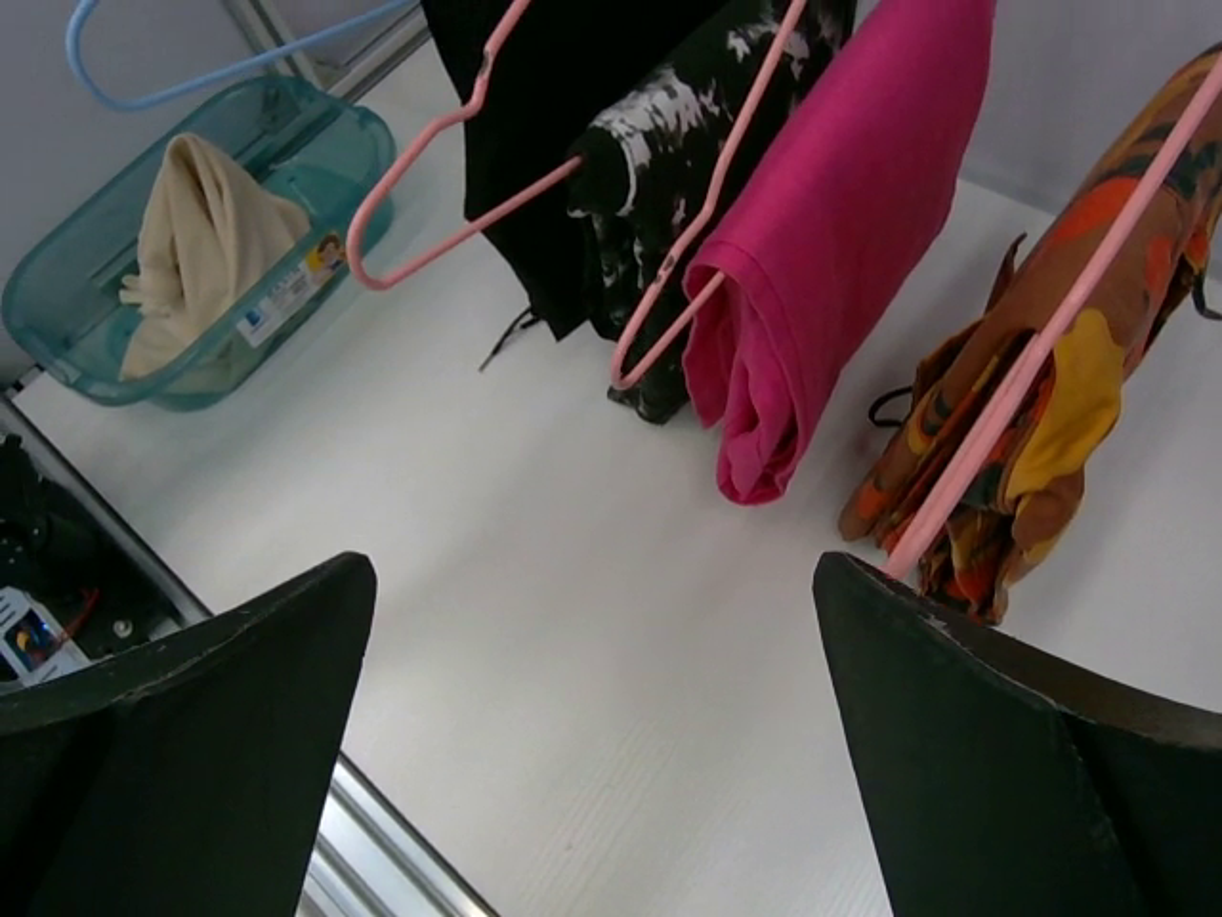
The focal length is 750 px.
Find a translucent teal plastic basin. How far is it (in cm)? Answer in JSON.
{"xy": [316, 148], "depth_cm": 81.6}
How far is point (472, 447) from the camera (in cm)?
62.4
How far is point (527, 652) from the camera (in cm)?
54.1
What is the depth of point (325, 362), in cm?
68.8
